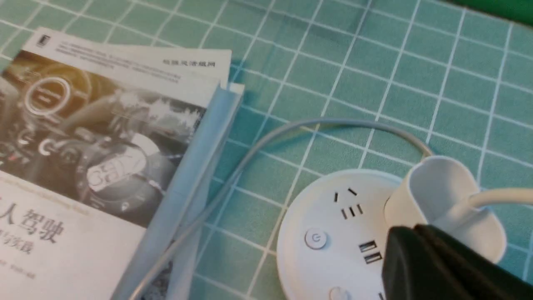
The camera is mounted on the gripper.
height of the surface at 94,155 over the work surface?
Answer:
approximately 1.5 inches
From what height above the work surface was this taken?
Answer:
approximately 12.1 inches
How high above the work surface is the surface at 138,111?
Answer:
approximately 1.5 inches
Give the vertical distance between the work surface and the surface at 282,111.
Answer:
approximately 0.0 inches
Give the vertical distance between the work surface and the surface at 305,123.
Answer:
approximately 0.0 inches
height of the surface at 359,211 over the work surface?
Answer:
approximately 1.2 inches
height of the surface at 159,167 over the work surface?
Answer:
approximately 1.5 inches
